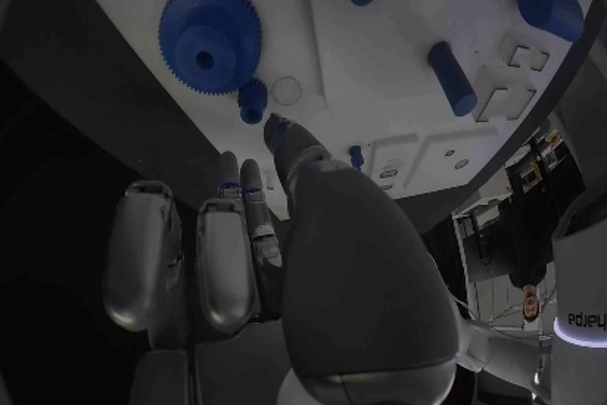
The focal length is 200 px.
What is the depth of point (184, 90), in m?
0.128
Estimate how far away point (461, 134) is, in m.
0.178
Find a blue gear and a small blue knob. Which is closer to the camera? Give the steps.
Blue gear: at (209, 25), depth ~ 7.7 cm
Small blue knob: at (252, 94), depth ~ 12.2 cm
Depths: 7.7 < 12.2
Answer: blue gear
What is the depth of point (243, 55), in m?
0.101
